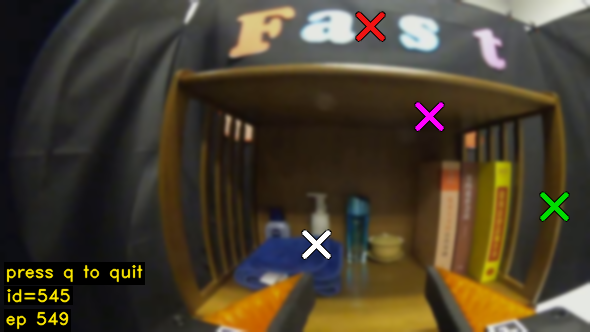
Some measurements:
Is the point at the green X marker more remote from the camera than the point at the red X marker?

no

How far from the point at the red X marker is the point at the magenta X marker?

30.2 inches

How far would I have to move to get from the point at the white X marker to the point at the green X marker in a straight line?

17.2 inches

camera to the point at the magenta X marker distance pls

17.2 inches

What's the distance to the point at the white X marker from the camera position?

18.2 inches

